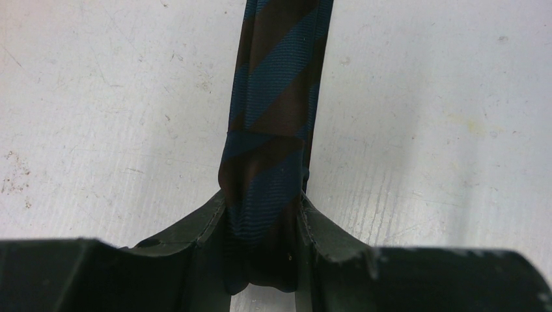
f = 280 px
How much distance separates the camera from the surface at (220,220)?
9.4cm

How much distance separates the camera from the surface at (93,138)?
16.8cm

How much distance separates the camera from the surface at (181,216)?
15.9cm

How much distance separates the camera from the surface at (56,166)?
16.8cm

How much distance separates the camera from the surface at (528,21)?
15.5cm

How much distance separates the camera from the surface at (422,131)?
15.4cm

